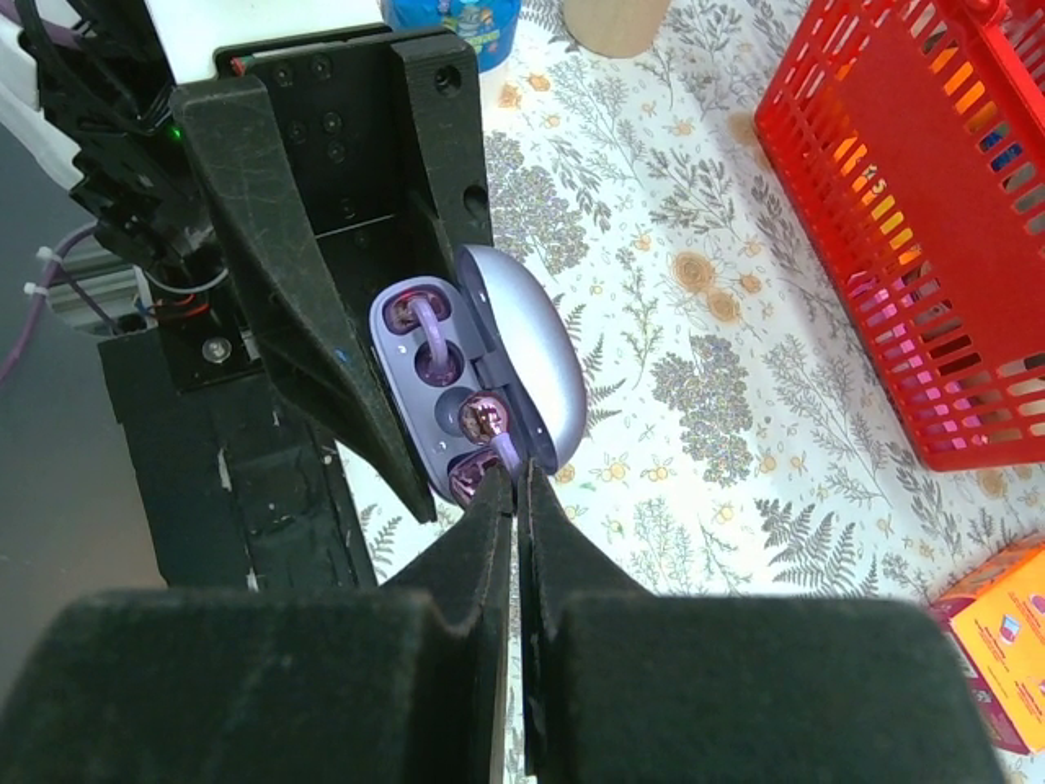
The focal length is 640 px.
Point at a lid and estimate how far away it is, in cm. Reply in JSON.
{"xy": [531, 363], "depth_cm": 15.4}
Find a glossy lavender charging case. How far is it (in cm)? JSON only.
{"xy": [502, 327], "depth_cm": 15.3}
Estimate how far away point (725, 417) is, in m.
0.534
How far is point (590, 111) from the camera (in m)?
0.606
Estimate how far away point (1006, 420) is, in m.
0.457
